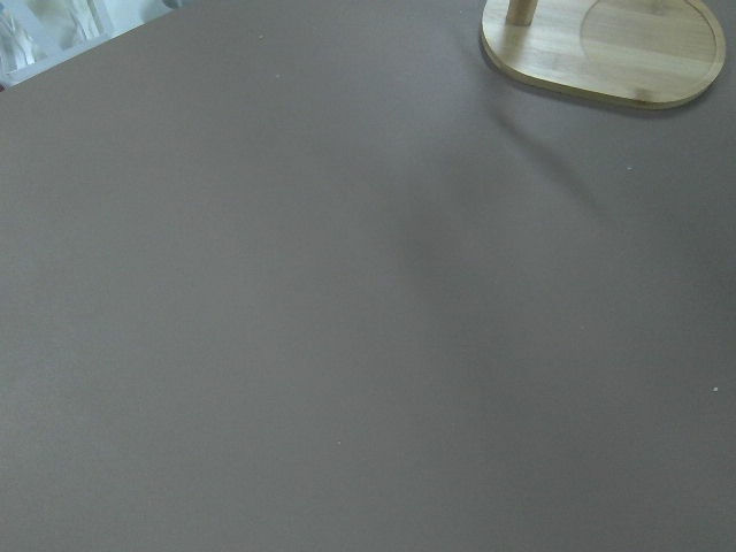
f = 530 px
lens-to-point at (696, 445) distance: 386 millimetres
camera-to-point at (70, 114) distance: 506 millimetres
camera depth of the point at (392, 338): 422 millimetres
